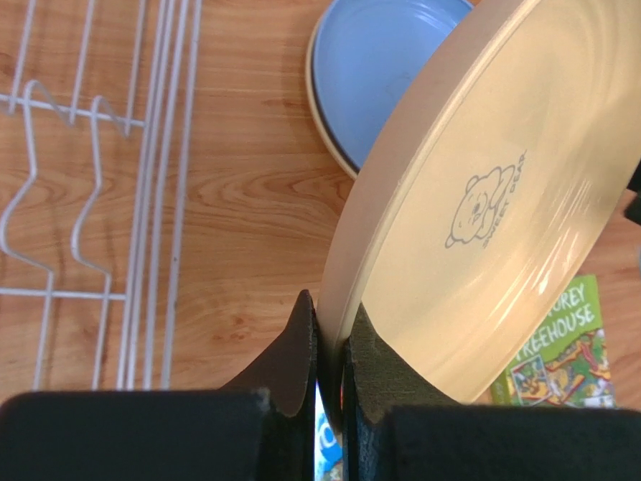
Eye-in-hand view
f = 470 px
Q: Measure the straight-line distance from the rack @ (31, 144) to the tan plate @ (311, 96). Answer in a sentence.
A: The distance is about 7.4 inches.
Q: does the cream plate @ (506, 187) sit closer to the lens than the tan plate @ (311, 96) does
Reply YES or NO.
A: YES
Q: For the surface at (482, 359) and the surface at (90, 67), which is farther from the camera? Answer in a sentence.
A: The surface at (90, 67) sits farther back.
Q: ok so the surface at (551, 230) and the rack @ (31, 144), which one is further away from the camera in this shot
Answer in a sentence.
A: The rack @ (31, 144) lies farther out.
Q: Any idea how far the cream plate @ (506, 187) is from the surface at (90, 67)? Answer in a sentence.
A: I'd say 11.1 inches.
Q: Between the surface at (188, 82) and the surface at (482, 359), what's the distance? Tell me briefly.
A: Somewhere around 10.8 inches.
